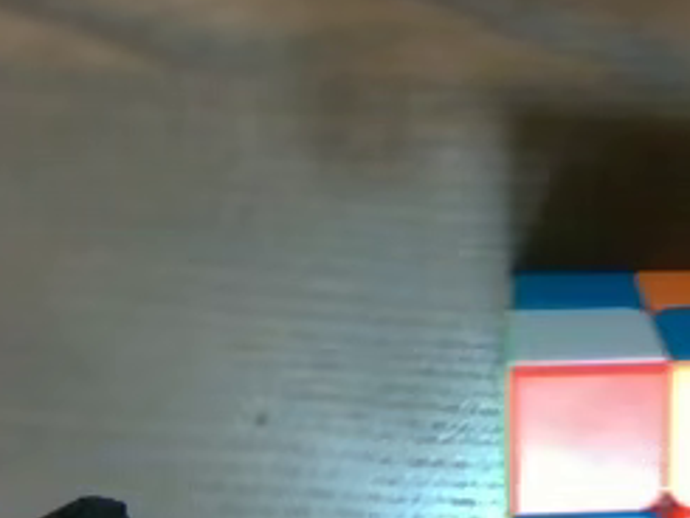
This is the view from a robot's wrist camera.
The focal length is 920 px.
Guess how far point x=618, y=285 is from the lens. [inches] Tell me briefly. Close to 7 inches.
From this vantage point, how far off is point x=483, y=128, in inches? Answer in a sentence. It's 7 inches away.
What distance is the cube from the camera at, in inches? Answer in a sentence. It's 5 inches away.
